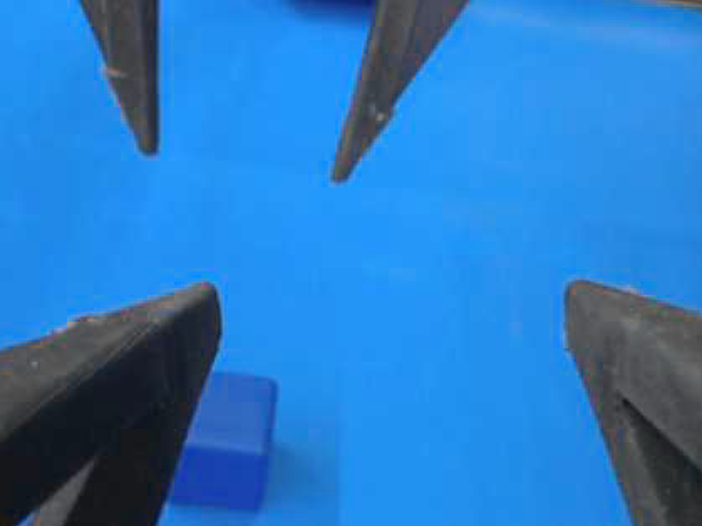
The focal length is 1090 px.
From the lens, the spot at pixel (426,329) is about 0.52 m away.
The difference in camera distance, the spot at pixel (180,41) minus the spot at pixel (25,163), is 0.10 m.
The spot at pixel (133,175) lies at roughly 0.57 m from the camera.
